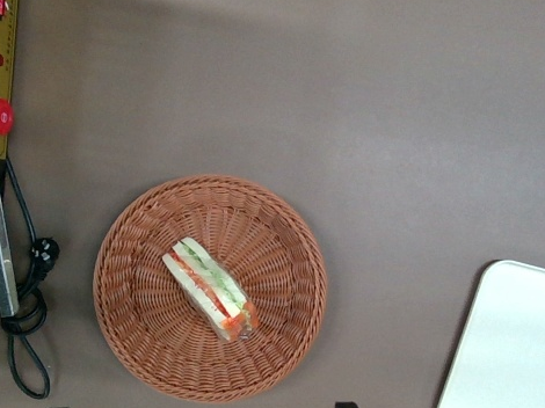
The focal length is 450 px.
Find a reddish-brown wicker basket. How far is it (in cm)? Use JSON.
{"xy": [138, 336], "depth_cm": 60.0}
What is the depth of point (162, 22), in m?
0.566
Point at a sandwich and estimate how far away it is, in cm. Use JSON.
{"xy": [209, 288], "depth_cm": 53.0}
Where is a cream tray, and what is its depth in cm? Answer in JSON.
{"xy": [537, 366], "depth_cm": 64.6}
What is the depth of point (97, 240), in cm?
60.6
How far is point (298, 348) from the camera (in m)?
0.589
